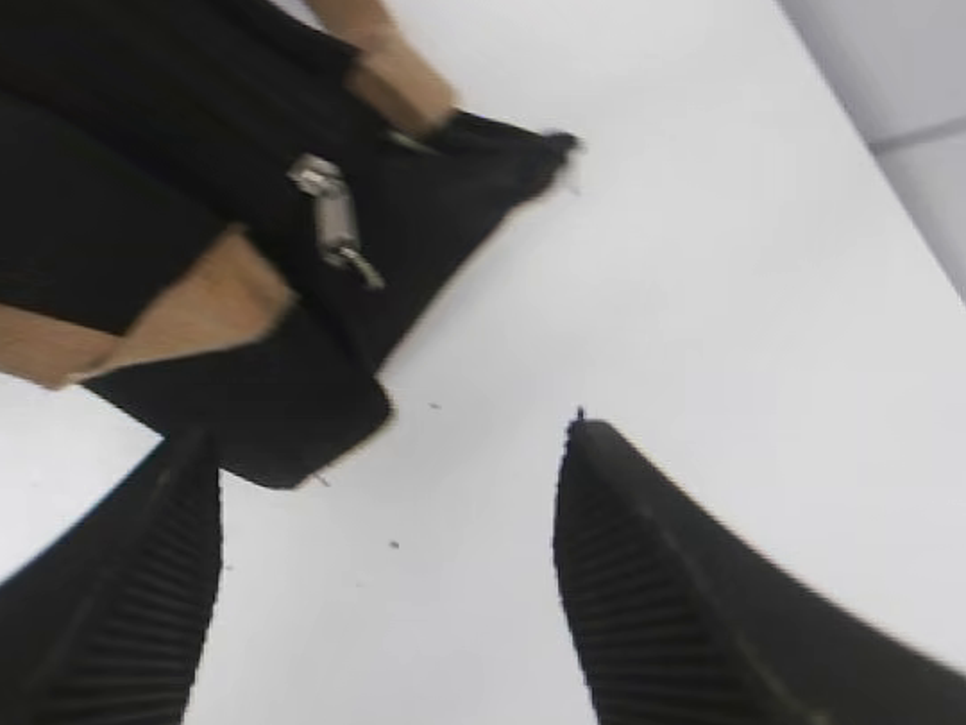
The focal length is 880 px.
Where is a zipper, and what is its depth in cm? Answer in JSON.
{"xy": [317, 178], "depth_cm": 34.2}
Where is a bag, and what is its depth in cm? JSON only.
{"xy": [138, 187], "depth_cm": 31.2}
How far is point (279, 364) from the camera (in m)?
0.33
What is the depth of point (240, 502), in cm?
38.0
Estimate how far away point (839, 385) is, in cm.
42.1
